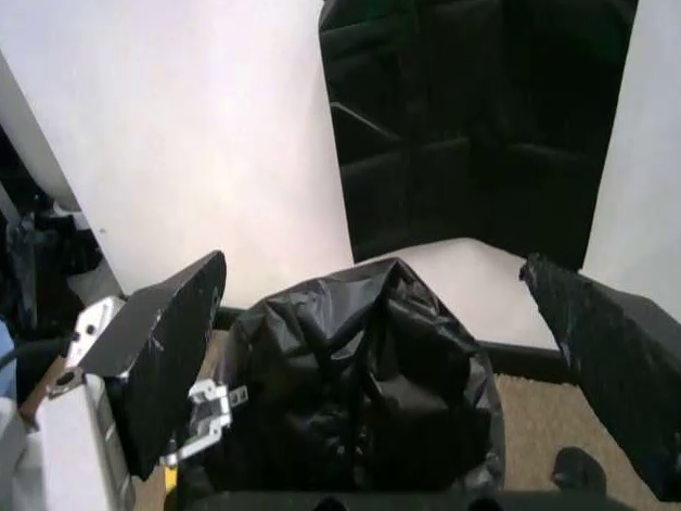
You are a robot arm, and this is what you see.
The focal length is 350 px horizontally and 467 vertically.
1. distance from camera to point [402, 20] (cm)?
Depth: 37.7 cm.
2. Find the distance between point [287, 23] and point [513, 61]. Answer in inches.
It comes to 10.4 in.
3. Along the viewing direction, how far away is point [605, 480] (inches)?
It's 18.0 in away.
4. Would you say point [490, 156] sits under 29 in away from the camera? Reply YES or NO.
YES.
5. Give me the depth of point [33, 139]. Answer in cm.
Depth: 94.2 cm.
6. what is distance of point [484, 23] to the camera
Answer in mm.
It's roughly 361 mm from the lens.
